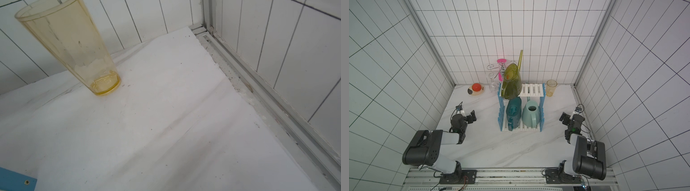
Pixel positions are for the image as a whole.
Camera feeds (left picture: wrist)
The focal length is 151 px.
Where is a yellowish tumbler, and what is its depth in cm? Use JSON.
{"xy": [71, 41], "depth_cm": 21.2}
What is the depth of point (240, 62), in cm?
33.2
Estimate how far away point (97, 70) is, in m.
0.257
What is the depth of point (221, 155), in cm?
19.0
